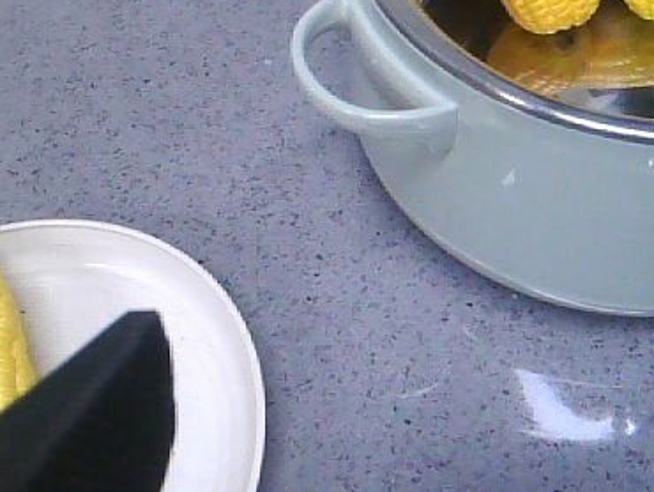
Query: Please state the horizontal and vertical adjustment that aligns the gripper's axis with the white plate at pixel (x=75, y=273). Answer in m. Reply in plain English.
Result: The sideways and vertical offset from the gripper's axis to the white plate at pixel (x=75, y=273) is 0.146 metres left and 0.124 metres down.
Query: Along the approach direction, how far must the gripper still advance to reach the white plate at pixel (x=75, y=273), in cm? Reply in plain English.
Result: For the fingertips to be even with the white plate at pixel (x=75, y=273), the arm must advance 23.5 centimetres.
